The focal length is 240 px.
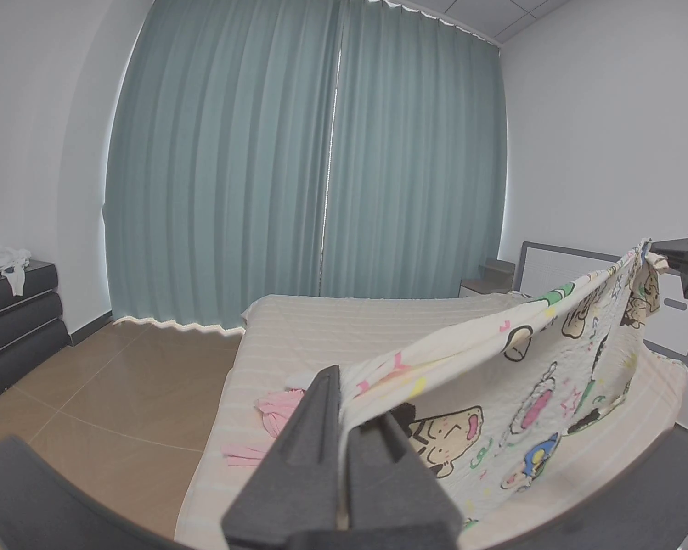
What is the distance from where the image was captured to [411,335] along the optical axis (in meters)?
1.05

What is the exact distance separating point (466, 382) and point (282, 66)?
2001 mm

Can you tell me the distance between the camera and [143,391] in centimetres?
93.6

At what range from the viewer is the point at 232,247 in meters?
1.57

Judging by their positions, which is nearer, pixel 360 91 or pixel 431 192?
pixel 360 91

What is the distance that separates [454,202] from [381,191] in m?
0.68

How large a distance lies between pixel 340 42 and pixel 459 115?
3.830 ft

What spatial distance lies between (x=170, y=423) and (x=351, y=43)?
2.63 m

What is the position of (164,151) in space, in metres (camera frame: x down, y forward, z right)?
(-0.838, 1.273, -1.269)

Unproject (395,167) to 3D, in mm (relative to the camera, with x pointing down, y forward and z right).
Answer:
(-806, 1655, 394)

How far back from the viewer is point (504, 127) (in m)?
1.74

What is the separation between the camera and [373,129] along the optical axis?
1.55 metres

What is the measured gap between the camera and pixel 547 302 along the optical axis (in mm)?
98

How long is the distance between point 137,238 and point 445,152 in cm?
250.0

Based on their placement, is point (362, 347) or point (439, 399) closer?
point (439, 399)

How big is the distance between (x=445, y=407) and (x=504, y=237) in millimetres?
2399

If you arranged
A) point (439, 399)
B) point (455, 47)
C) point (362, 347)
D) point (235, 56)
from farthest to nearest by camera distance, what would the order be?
point (455, 47) → point (235, 56) → point (362, 347) → point (439, 399)

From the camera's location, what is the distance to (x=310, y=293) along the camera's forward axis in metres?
1.73

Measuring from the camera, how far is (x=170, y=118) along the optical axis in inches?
47.84

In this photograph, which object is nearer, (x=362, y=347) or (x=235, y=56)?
(x=362, y=347)

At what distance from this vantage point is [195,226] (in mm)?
1474

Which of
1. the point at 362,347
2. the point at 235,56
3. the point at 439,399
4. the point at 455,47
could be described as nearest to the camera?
the point at 439,399

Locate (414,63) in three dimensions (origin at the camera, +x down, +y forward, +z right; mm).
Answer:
(-1731, 1460, 596)
